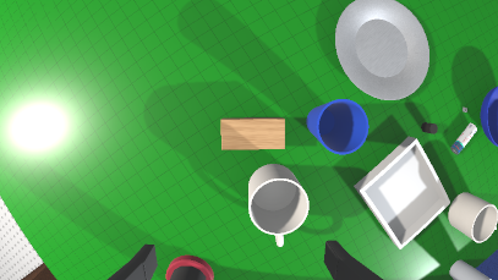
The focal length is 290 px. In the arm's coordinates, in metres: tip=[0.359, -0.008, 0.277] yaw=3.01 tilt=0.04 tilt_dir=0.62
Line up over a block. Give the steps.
Block: pixel (252, 134)
Going straight down, the gripper lands at: (244, 151)
Gap right in the picture ≈ 0.013 m
Gap up in the picture ≈ 0.032 m
Picture right, in the arm's axes = (cos(yaw), sin(yaw)) = (cos(3.01), sin(3.01)) = (-0.991, 0.131)
Picture up, in the arm's axes = (-sin(yaw), cos(yaw)) = (-0.131, -0.991)
Move = gap right × picture right + gap up × picture up = 0.013 × (-0.991, 0.131) + 0.032 × (-0.131, -0.991) = (-0.017, -0.030) m
Goal = tip + move = (0.359, -0.008) + (-0.017, -0.030) = (0.342, -0.038) m
Distance to move = √((-0.017)² + (-0.030)²) = 0.034 m
Lined up before moving (within 0.02 m)? 0.034 ≥ 0.02, so no
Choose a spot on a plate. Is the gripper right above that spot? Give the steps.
Plate: pixel (382, 48)
Going straight down, the gripper lands at: (244, 151)
Gap right in the picture ≈ 0.237 m
Gap up in the picture ≈ 0.179 m
Picture right, in the arm's axes = (cos(yaw), sin(yaw)) = (cos(3.01), sin(3.01)) = (-0.991, 0.131)
Picture up, in the arm's axes = (-sin(yaw), cos(yaw)) = (-0.131, -0.991)
Move = gap right × picture right + gap up × picture up = 0.237 × (-0.991, 0.131) + 0.179 × (-0.131, -0.991) = (-0.258, -0.146) m
Goal = tip + move = (0.359, -0.008) + (-0.258, -0.146) = (0.101, -0.154) m
Distance to move = √((-0.258)² + (-0.146)²) = 0.296 m
Lined up (within 0.02 m)? 0.296 ≥ 0.02, so no
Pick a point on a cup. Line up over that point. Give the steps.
Cup: pixel (339, 125)
Going straight down, the gripper lands at: (244, 151)
Gap right in the picture ≈ 0.150 m
Gap up in the picture ≈ 0.044 m
Picture right, in the arm's axes = (cos(yaw), sin(yaw)) = (cos(3.01), sin(3.01)) = (-0.991, 0.131)
Picture up, in the arm's axes = (-sin(yaw), cos(yaw)) = (-0.131, -0.991)
Move = gap right × picture right + gap up × picture up = 0.150 × (-0.991, 0.131) + 0.044 × (-0.131, -0.991) = (-0.154, -0.024) m
Goal = tip + move = (0.359, -0.008) + (-0.154, -0.024) = (0.205, -0.032) m
Distance to move = √((-0.154)² + (-0.024)²) = 0.156 m
Lined up before moving (within 0.02 m)? 0.156 ≥ 0.02, so no
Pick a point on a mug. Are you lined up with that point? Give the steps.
Mug: pixel (276, 201)
Going straight down, the gripper lands at: (244, 151)
Gap right in the picture ≈ 0.055 m
Gap up in the picture ≈ -0.086 m
Picture right, in the arm's axes = (cos(yaw), sin(yaw)) = (cos(3.01), sin(3.01)) = (-0.991, 0.131)
Picture up, in the arm's axes = (-sin(yaw), cos(yaw)) = (-0.131, -0.991)
Move = gap right × picture right + gap up × picture up = 0.055 × (-0.991, 0.131) + (-0.086) × (-0.131, -0.991) = (-0.043, 0.092) m
Goal = tip + move = (0.359, -0.008) + (-0.043, 0.092) = (0.316, 0.084) m
Distance to move = √((-0.043)² + 0.092²) = 0.102 m
Lined up (within 0.02 m)? 0.102 ≥ 0.02, so no
